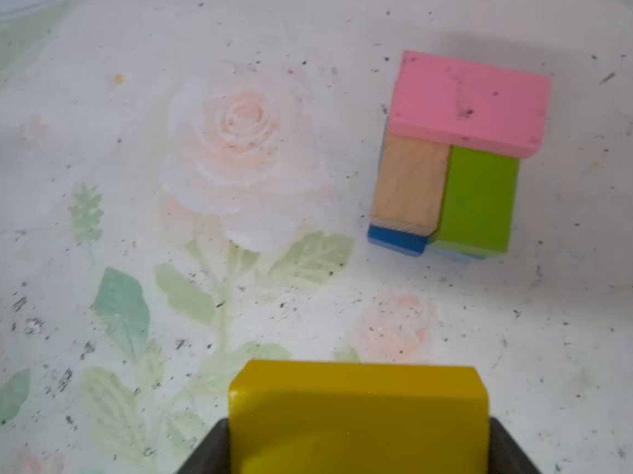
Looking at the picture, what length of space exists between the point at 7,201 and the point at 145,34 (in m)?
0.130

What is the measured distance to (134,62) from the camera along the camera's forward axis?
0.823 feet

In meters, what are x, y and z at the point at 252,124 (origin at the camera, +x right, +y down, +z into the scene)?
(-0.039, -0.065, 0.233)

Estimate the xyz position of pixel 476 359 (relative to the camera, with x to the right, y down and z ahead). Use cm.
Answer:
(9.0, 6.4, 19.8)

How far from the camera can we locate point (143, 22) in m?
0.253

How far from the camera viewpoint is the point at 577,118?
0.200m

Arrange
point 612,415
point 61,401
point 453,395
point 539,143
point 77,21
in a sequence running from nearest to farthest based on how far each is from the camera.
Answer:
1. point 453,395
2. point 539,143
3. point 612,415
4. point 61,401
5. point 77,21

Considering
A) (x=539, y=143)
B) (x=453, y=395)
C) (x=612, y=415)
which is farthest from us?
(x=612, y=415)

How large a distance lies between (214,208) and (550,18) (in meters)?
0.233

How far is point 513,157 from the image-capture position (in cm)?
14.6

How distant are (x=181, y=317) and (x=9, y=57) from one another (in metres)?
0.201

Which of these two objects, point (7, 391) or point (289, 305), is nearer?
point (289, 305)

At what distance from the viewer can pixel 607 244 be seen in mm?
191

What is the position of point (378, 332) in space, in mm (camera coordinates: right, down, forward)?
(36, 51, 209)

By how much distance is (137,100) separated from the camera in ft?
0.813

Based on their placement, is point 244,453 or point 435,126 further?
point 435,126

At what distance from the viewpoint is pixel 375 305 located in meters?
0.210

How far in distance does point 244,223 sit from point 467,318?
14.0 centimetres

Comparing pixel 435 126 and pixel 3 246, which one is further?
pixel 3 246

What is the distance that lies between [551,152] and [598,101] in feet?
0.134

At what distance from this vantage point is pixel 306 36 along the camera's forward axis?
0.766 ft

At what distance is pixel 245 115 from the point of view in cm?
23.5

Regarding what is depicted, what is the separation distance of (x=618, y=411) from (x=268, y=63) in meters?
0.276
